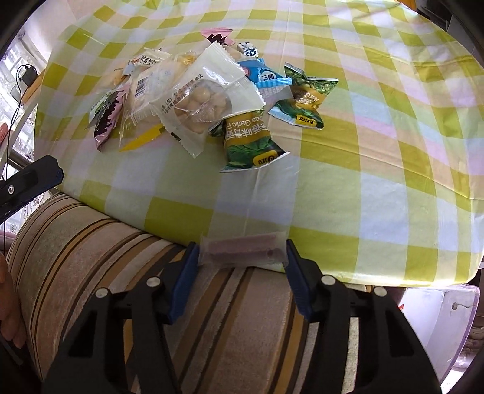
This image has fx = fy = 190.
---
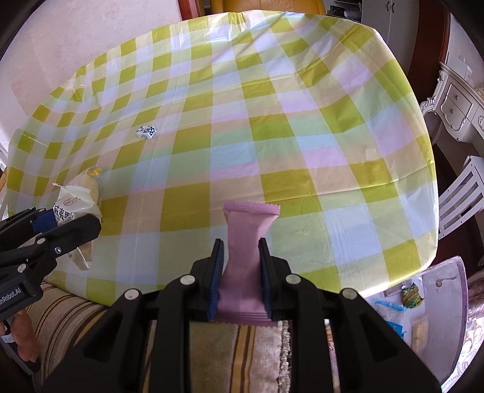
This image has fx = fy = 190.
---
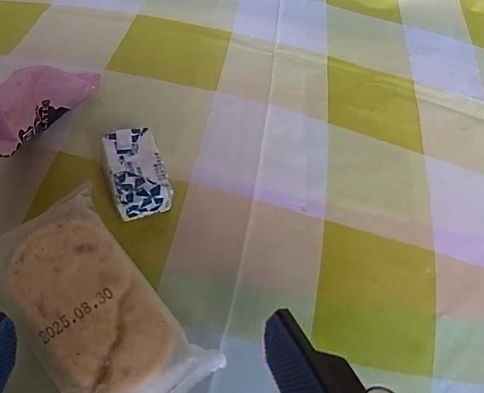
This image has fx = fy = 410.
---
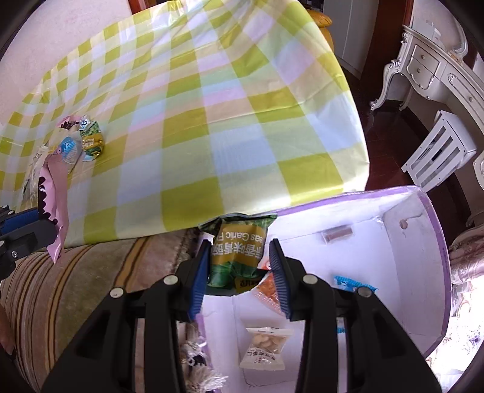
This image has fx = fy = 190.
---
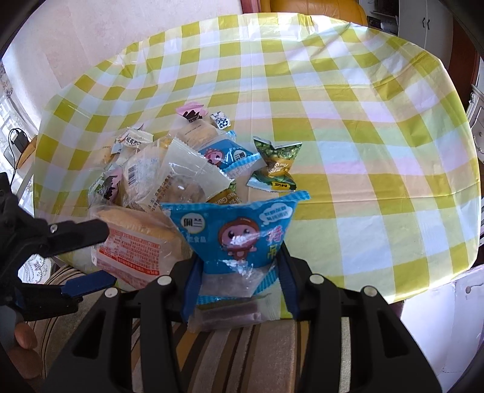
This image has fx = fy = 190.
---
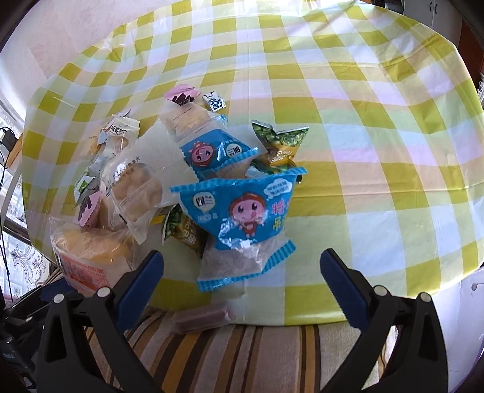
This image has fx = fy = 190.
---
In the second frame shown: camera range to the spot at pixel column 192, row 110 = 11.6in
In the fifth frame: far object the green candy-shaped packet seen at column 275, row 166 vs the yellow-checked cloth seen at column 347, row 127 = the yellow-checked cloth
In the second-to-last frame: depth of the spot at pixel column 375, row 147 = 8.0in
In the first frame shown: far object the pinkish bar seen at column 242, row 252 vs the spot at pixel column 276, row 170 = the spot at pixel column 276, row 170
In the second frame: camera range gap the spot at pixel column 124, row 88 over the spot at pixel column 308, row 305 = 12.4in
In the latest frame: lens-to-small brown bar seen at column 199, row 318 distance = 4.5in
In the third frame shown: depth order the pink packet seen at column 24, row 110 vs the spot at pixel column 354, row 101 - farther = the spot at pixel column 354, row 101
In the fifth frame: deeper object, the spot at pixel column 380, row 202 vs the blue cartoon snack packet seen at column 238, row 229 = the spot at pixel column 380, row 202
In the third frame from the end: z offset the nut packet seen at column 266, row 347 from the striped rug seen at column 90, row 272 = 3.2in
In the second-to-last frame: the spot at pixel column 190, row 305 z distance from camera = 2.9in
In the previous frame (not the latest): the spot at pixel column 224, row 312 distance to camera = 5.1in
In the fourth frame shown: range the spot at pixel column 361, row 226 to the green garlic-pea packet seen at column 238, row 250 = 10.4in
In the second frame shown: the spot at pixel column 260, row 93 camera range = 11.3in
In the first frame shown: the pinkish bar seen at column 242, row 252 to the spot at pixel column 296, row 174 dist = 2.8in
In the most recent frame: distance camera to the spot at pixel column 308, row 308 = 4.6in
